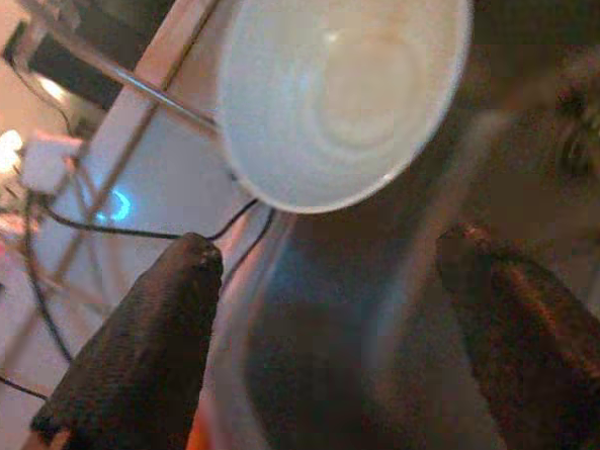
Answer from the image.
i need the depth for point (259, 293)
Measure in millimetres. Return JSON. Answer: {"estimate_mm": 462}
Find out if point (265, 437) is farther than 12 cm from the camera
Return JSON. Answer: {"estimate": true}
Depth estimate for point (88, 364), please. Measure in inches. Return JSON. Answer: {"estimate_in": 2.4}
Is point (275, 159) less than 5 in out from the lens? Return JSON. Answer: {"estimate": false}
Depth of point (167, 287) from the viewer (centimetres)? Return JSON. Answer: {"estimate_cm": 7.4}
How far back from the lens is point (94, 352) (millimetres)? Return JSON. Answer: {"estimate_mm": 62}
